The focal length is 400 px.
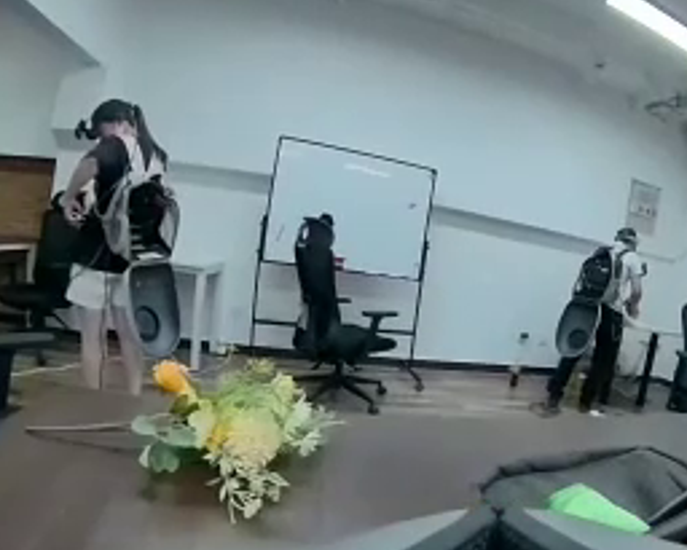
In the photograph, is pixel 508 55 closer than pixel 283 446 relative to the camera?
No

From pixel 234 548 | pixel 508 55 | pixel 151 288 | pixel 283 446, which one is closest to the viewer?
pixel 234 548

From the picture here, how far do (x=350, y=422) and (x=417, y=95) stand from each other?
10.450 ft

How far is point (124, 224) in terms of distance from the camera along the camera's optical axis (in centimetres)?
179.7

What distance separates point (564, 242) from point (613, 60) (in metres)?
1.722

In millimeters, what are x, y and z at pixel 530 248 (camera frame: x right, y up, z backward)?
(1626, 267, -3342)

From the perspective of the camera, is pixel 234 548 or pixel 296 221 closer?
pixel 234 548

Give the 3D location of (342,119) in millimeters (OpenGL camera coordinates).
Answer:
(-48, 1221, -3219)

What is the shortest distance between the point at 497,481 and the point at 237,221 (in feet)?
10.593

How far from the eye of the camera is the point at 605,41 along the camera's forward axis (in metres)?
2.753

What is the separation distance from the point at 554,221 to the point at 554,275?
19.83 inches

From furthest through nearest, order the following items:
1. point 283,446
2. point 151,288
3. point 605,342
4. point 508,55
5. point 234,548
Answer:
point 508,55 → point 605,342 → point 151,288 → point 283,446 → point 234,548

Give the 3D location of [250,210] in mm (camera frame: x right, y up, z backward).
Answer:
(-728, 500, -3326)

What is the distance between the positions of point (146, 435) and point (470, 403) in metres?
2.621

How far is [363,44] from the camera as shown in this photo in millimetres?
3155

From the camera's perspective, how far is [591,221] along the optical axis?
128.86 inches

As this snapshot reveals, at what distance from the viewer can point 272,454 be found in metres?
0.405

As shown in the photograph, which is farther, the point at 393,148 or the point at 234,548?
the point at 393,148

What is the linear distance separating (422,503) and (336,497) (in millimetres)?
84

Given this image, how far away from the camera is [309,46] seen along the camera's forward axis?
3152 mm

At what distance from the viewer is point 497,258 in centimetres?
334.5

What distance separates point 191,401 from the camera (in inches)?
16.33

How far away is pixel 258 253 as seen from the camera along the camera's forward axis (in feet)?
9.783
